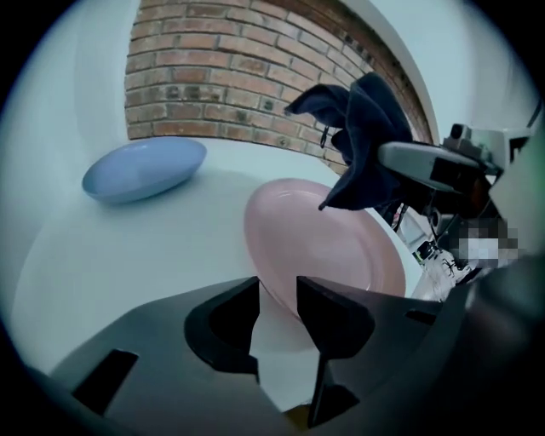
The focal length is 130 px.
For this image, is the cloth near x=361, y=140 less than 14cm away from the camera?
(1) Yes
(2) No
(1)
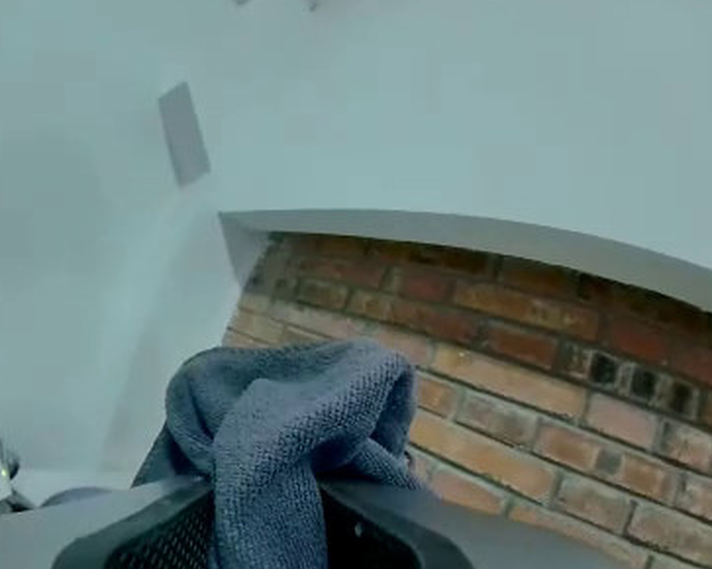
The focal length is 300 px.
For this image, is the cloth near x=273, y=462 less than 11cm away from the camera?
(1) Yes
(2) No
(1)
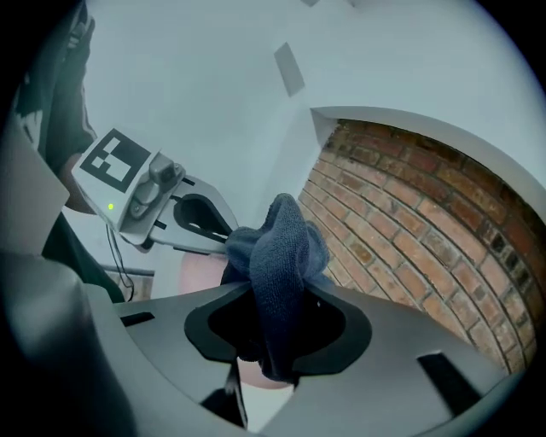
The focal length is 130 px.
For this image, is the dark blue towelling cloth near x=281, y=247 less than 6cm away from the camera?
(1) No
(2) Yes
(1)
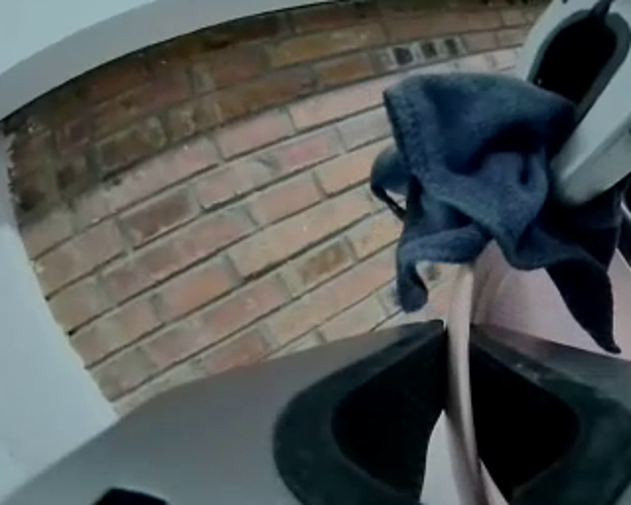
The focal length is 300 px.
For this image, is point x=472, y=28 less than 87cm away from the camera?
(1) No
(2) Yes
(2)
